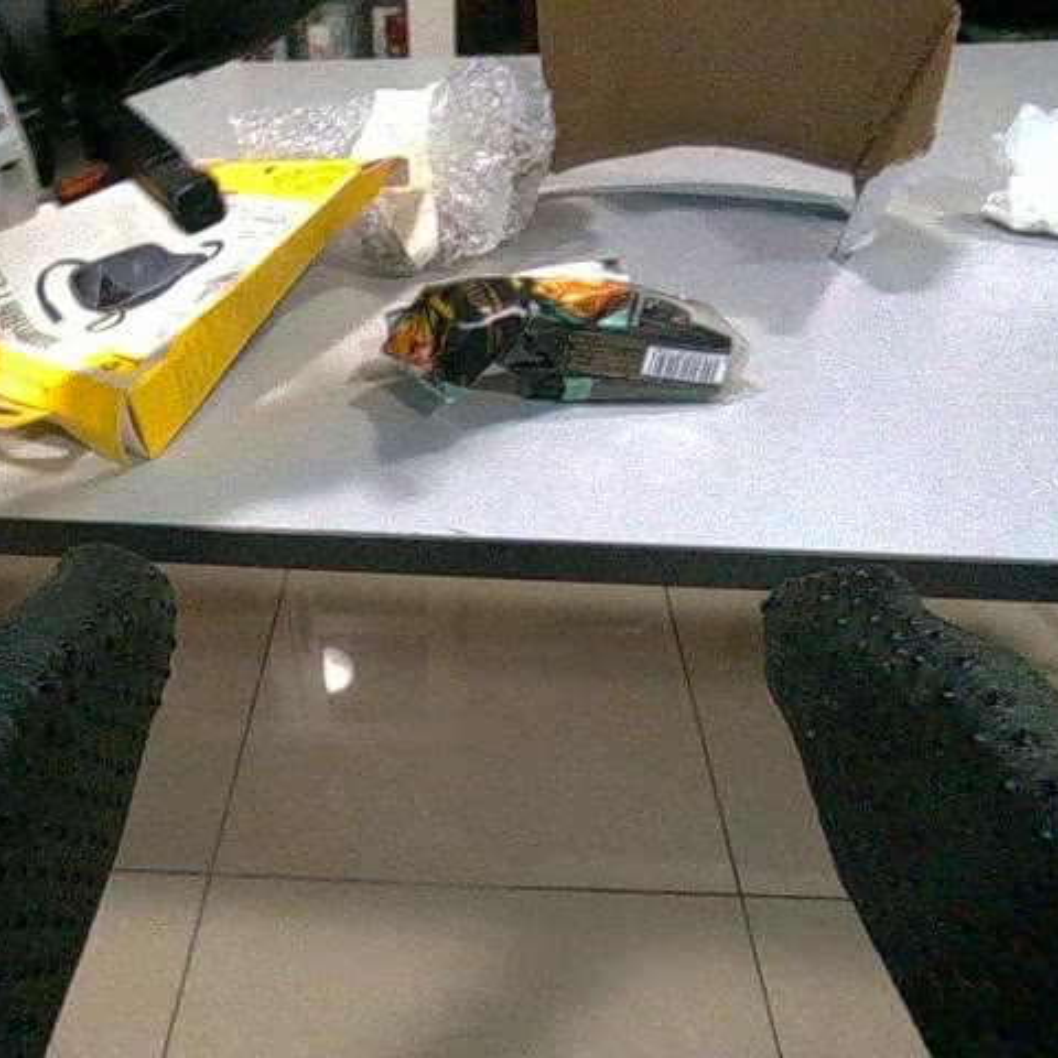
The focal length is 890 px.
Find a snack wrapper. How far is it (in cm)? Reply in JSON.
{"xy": [571, 338], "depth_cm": 28.3}
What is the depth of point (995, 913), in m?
0.065
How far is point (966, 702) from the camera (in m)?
0.070
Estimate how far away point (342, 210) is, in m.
0.358
